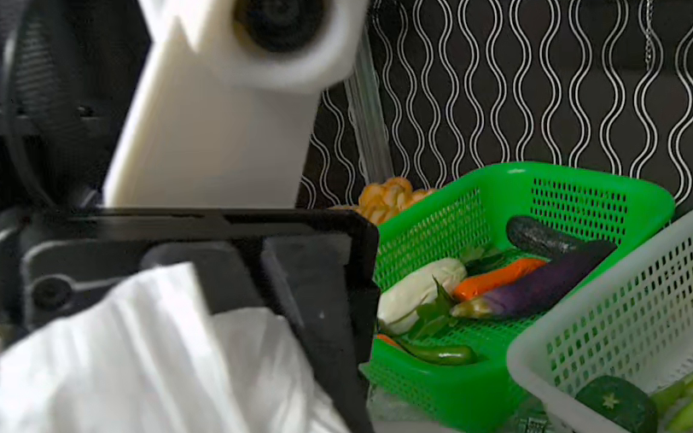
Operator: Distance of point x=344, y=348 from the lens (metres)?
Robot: It's roughly 0.134 m from the lens.
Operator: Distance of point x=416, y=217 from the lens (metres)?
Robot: It's roughly 0.681 m from the lens.
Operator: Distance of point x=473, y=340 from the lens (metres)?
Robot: It's roughly 0.580 m from the lens.
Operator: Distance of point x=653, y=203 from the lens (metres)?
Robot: It's roughly 0.581 m from the lens.
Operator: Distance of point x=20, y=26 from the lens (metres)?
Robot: It's roughly 0.189 m from the lens.
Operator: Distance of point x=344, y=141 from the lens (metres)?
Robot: It's roughly 0.951 m from the lens.
